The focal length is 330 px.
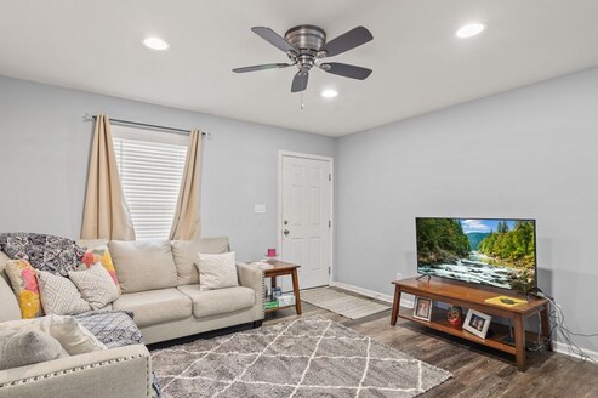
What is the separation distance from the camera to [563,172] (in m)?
3.07

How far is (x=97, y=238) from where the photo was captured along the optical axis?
11.0 feet

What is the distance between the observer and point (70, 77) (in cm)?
303

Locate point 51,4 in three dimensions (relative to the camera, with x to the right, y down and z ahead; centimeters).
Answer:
(-151, -117, 199)

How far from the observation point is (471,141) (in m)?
3.75

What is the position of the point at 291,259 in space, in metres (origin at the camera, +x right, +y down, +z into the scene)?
(-0.13, 0.92, 4.88)

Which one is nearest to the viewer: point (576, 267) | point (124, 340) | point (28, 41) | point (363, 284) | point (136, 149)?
point (124, 340)

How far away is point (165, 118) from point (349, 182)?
9.29ft

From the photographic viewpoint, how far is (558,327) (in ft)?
9.85

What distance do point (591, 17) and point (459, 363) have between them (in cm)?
263

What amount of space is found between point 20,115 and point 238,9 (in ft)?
8.38

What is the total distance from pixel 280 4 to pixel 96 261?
8.68 feet

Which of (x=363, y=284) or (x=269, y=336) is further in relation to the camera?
(x=363, y=284)

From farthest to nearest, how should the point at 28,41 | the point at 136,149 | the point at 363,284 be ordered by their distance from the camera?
the point at 363,284
the point at 136,149
the point at 28,41

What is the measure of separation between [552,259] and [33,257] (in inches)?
181

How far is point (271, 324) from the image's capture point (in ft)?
11.6

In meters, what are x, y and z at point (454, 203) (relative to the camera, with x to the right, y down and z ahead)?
(1.79, 0.06, 3.87)

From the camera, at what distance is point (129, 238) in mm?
3508

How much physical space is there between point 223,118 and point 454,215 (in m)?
3.09

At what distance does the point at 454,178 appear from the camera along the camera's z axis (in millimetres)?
3888

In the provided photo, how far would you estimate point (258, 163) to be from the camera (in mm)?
4594

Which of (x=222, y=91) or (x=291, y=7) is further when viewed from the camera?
(x=222, y=91)
